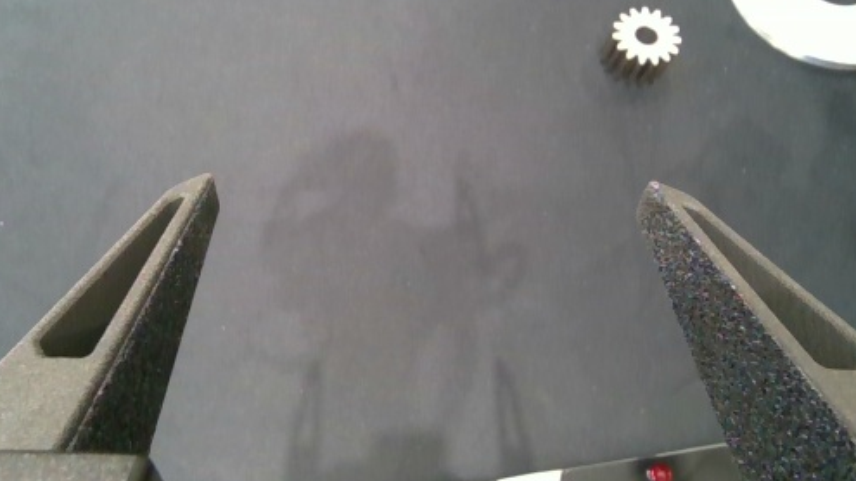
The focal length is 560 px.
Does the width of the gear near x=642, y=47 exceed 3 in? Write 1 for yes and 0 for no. 0
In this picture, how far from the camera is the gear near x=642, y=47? 13.8 in
